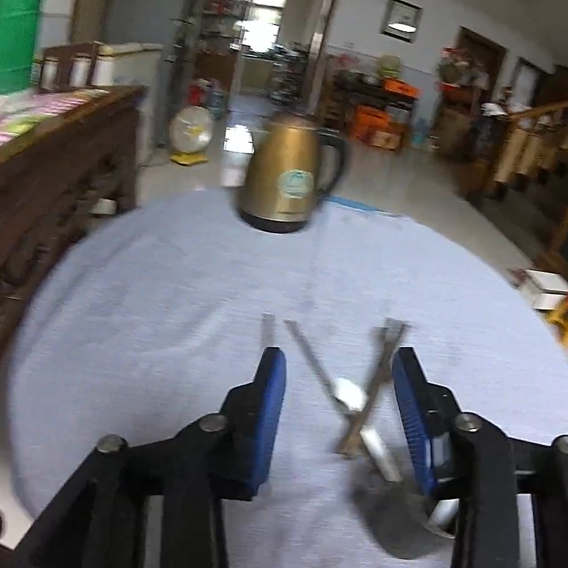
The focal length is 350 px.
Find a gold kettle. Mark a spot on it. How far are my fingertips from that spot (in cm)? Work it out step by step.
Where the fingertips would meet: pixel (335, 358), depth ≈ 13.1 cm
Gold kettle: pixel (281, 191), depth ≈ 60.6 cm
Forward = object depth − fingertip depth = 60.6 − 13.1 = 47.5 cm
Right of the fingertips ≈ -9.7 cm
Down from the fingertips ≈ -17.0 cm
Distance = √(forward² + right² + down²) = √(47.5² + (-9.7)² + (-17.0)²) = 51.4 cm
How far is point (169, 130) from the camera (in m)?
2.589
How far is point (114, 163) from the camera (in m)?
0.656
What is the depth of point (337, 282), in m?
0.557
